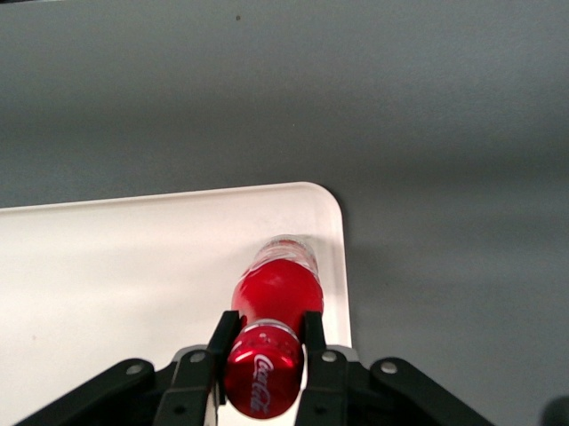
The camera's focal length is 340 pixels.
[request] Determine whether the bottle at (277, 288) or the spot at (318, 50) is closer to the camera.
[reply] the bottle at (277, 288)
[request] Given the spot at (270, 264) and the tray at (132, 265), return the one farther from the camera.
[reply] the tray at (132, 265)
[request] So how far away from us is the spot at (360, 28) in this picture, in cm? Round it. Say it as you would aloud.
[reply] thirty centimetres
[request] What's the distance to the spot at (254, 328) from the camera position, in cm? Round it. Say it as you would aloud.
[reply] twelve centimetres
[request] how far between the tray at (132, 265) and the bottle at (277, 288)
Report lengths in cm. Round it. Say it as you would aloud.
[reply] twenty-one centimetres
